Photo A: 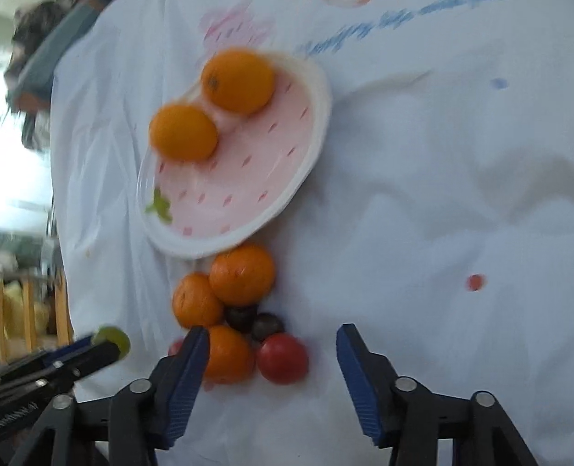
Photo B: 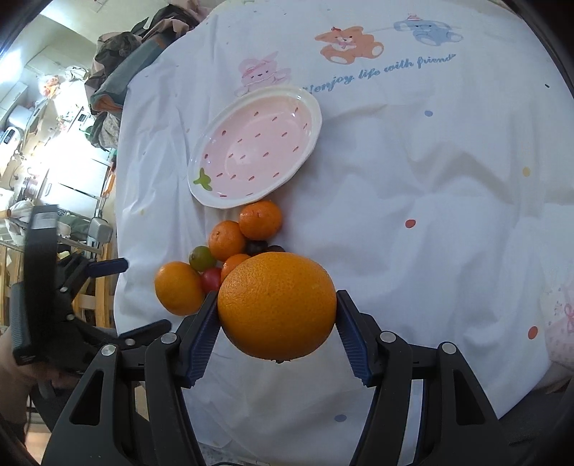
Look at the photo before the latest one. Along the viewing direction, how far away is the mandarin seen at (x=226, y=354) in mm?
164 mm

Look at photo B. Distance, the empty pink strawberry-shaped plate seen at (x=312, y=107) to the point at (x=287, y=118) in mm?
47 mm

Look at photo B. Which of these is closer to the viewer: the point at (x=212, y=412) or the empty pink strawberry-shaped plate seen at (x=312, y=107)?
the point at (x=212, y=412)

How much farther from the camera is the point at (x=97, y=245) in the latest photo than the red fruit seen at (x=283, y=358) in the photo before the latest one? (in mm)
1318 mm

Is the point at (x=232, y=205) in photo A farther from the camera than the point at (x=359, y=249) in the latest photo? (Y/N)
Y

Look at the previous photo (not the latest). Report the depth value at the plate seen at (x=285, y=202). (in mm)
167 mm

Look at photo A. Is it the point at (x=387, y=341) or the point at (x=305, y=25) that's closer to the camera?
the point at (x=387, y=341)

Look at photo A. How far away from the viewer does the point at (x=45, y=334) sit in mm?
1186 mm

